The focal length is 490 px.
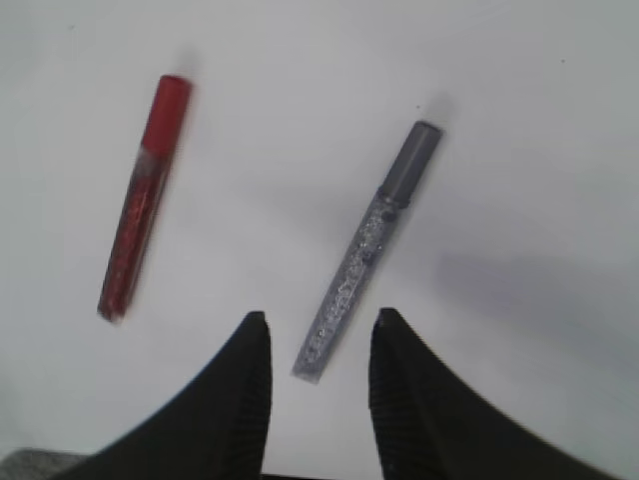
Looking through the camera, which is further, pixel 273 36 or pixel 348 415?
pixel 348 415

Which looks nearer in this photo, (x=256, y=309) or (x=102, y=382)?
(x=256, y=309)

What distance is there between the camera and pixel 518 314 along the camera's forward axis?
20.1cm

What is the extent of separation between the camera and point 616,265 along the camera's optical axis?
7.26 inches

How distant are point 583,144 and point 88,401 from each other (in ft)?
0.97

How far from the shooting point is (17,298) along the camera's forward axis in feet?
0.95

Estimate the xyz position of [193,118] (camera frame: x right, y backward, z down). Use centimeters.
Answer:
(-5.8, -22.3, -4.6)

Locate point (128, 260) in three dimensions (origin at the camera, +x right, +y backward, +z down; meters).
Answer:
(-0.094, -0.239, 0.019)

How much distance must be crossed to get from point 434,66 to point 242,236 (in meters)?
0.11

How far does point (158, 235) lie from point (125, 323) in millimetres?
60

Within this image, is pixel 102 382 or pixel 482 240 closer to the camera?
pixel 482 240

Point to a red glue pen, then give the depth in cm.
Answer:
(145,196), 22.6 cm

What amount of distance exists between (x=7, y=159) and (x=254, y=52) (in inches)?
6.10

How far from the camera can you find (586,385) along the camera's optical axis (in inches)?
7.91

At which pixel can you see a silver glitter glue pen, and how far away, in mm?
(369,245), 199 mm

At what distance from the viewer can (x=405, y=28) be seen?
0.19 metres

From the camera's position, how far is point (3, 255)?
0.28 metres

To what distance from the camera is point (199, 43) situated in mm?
213

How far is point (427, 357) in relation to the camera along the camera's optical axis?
93 millimetres
